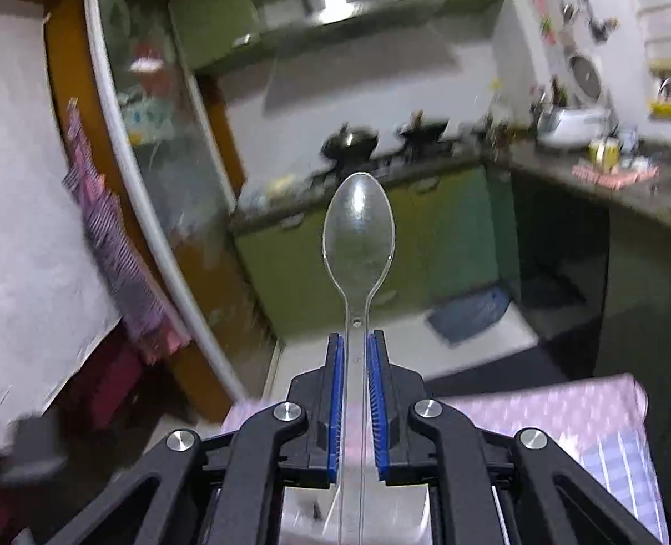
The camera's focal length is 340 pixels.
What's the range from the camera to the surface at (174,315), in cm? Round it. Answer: It's about 121 cm away.
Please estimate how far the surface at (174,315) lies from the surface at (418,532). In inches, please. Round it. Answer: My estimate is 49 in.
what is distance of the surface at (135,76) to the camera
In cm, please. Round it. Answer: Its depth is about 103 cm.
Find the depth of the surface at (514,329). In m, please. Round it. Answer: The depth is 1.49 m.
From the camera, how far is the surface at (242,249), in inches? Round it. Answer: I'd say 66 in.
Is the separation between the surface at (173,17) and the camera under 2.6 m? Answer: Yes
